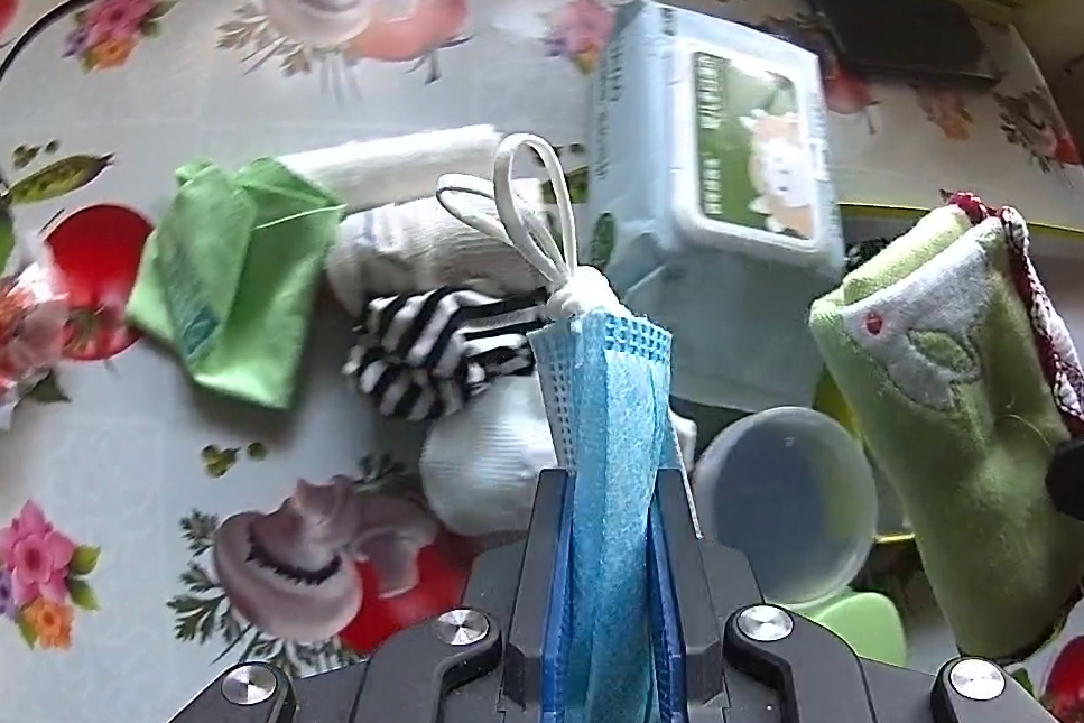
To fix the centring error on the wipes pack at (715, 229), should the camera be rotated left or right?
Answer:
right
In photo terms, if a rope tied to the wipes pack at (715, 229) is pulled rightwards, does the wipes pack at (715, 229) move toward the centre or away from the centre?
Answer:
away from the centre
